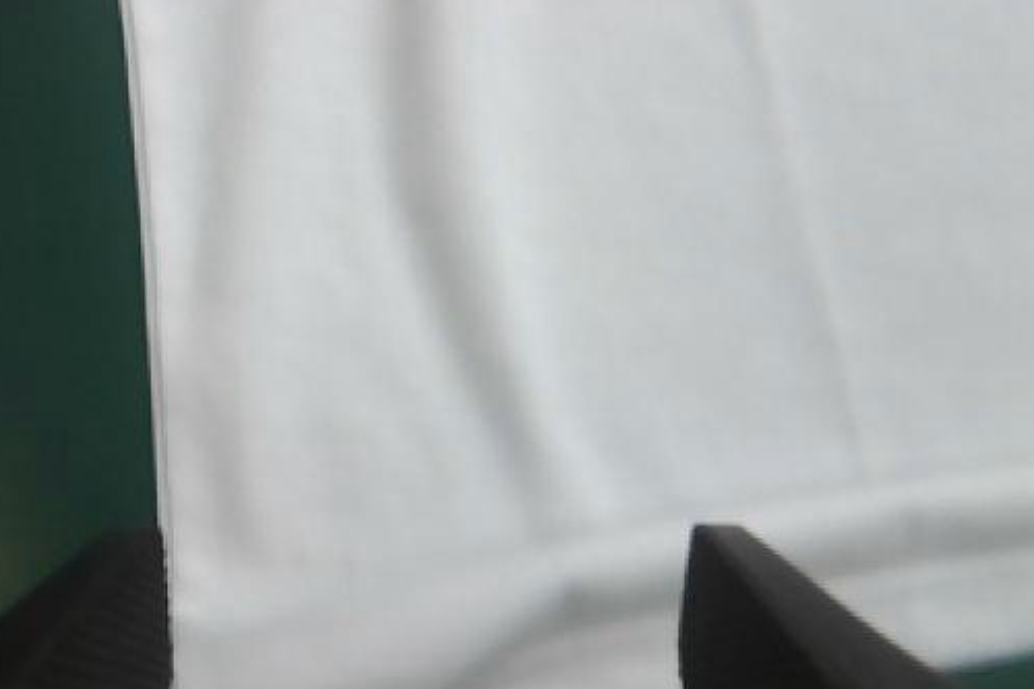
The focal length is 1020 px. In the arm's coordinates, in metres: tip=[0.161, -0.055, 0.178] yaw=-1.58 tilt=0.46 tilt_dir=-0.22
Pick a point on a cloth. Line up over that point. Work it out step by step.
Cloth: pixel (590, 218)
Going straight down, the gripper lands at: (386, 515)
Gap right in the picture ≈ 0.048 m
Gap up in the picture ≈ 0.065 m
Picture right, in the arm's axes = (cos(yaw), sin(yaw)) = (cos(-1.58), sin(-1.58)) = (-0.009, -1.000)
Picture up, in the arm's axes = (-sin(yaw), cos(yaw)) = (1.000, -0.009)
Move = gap right × picture right + gap up × picture up = 0.048 × (-0.009, -1.000) + 0.065 × (1.000, -0.009) = (0.065, -0.049) m
Goal = tip + move = (0.161, -0.055) + (0.065, -0.049) = (0.226, -0.104) m
Distance to move = √(0.065² + (-0.049)²) = 0.081 m
Already lined up (within 0.02 m)? 0.081 ≥ 0.02, so no
